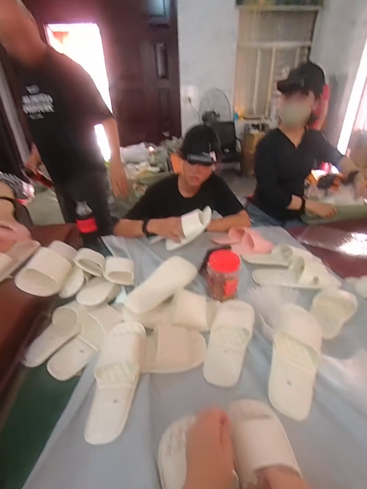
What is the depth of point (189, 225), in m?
0.882
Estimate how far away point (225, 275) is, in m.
0.689
